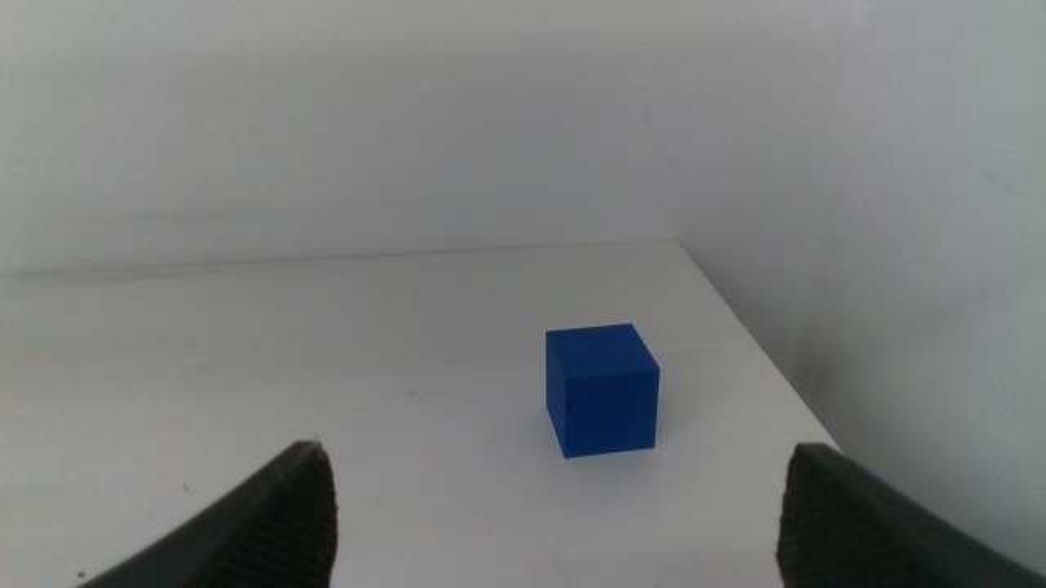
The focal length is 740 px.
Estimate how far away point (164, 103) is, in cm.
58.5
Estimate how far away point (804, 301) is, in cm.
72.1
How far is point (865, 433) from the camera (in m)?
0.618
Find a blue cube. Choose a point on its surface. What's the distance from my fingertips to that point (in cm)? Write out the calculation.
Where the fingertips would meet: pixel (564, 489), depth ≈ 11.9 cm
Blue cube: pixel (600, 366), depth ≈ 38.5 cm
Forward = object depth − fingertip depth = 38.5 − 11.9 = 26.6 cm
Right of the fingertips ≈ 3.4 cm
Down from the fingertips ≈ 0.7 cm
Distance = √(forward² + right² + down²) = √(26.6² + 3.4² + 0.7²) = 26.8 cm
